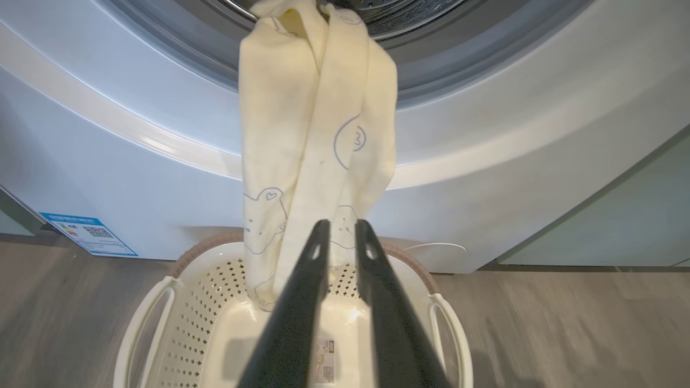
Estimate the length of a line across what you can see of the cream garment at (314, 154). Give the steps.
Physical size ≈ 10.9 cm
Endpoints: (242, 154), (394, 154)
Apparent size = 394 − 242 = 152 px
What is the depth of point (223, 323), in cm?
36.7
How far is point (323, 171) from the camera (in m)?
0.19
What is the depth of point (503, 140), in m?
0.21
